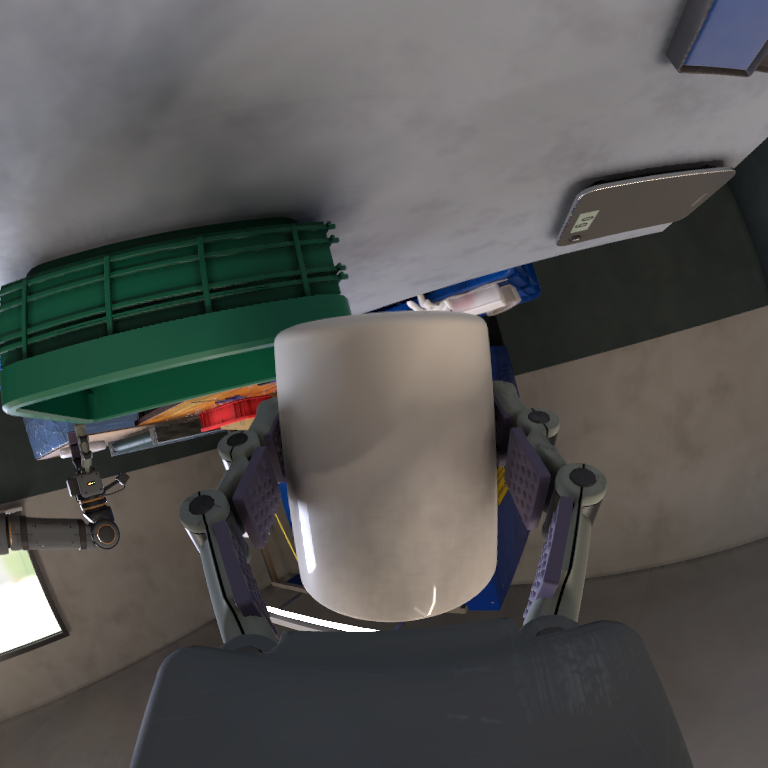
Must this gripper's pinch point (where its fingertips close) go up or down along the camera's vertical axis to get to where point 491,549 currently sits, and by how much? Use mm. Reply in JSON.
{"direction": "down", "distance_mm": 40}

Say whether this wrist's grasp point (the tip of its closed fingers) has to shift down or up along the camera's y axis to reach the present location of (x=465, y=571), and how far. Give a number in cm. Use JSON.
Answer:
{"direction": "down", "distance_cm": 4.2}

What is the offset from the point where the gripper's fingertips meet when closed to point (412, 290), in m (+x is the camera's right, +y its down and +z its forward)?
(0.043, -0.164, 0.424)

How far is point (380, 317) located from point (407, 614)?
0.09 m

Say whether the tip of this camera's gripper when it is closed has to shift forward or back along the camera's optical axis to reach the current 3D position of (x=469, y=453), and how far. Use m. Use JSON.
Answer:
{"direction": "back", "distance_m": 0.035}

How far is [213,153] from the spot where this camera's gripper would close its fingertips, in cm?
17.2

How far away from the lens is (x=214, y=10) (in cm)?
7.3

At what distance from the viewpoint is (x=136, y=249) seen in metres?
0.20

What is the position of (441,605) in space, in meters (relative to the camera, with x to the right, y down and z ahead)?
(0.018, 0.070, 0.101)

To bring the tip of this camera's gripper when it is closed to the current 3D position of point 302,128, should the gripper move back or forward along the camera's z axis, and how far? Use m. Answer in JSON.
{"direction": "forward", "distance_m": 0.023}

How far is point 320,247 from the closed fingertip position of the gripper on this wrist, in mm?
168

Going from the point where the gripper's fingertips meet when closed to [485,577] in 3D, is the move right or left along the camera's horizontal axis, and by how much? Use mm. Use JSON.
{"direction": "right", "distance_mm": 34}

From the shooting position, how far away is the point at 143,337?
185 mm

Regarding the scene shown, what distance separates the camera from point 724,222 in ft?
5.42

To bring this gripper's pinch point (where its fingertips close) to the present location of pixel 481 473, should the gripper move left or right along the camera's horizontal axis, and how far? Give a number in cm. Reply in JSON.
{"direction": "right", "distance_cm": 2.8}

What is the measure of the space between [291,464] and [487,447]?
2.44 inches

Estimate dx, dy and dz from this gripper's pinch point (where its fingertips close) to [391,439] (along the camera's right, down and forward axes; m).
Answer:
(0.000, -0.003, -0.043)

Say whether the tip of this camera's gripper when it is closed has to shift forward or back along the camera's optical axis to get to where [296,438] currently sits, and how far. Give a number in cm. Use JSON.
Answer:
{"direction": "back", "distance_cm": 3.2}

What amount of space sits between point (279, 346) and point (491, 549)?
0.10 m

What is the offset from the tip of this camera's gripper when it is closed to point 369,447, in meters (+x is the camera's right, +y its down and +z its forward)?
(-0.005, -0.001, -0.043)
